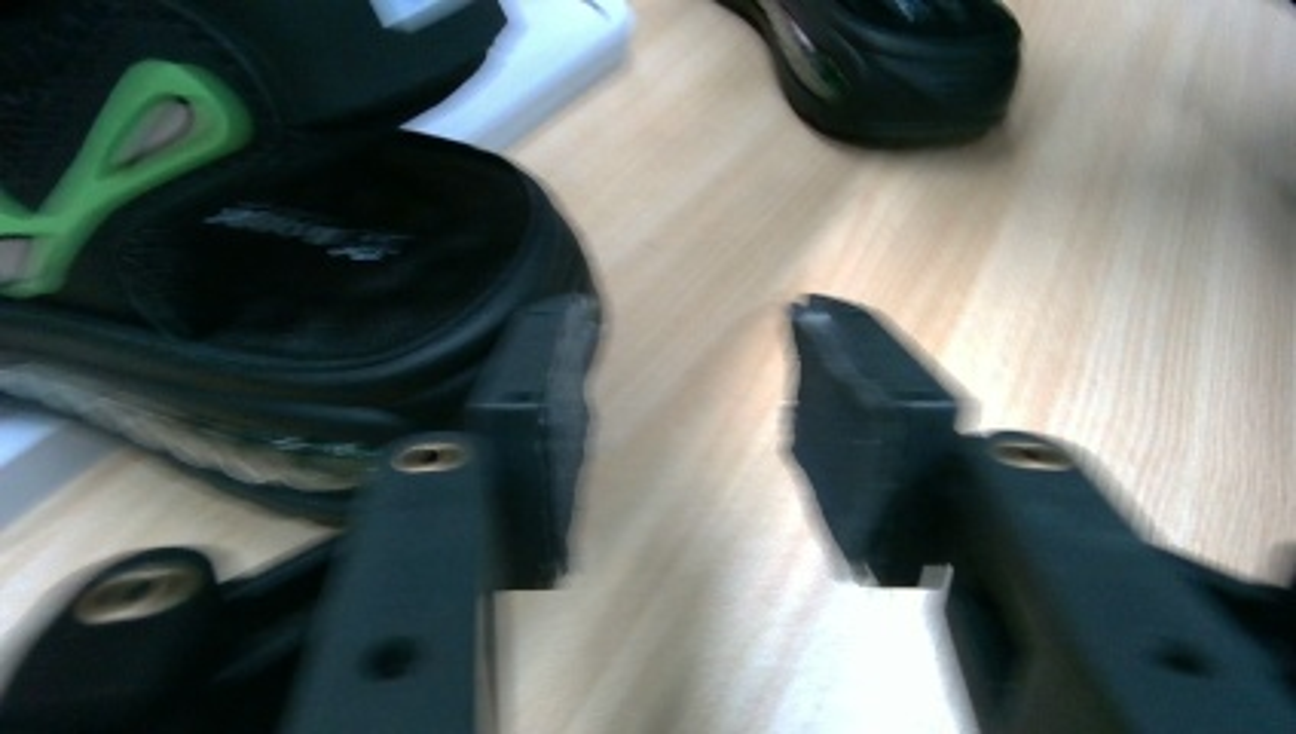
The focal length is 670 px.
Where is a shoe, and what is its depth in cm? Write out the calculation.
Position in the image: (897, 68)
Endpoints: (777, 73), (1016, 73)
Span in pixels = 1016 - 777 = 239 px
Real span ≈ 7.2 cm
Distance from the camera = focal length · real span / span in pixels = 670 · 7.2 / 239 = 20.2 cm
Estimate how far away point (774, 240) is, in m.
0.18
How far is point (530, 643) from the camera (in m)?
0.11
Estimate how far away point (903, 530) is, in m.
0.08
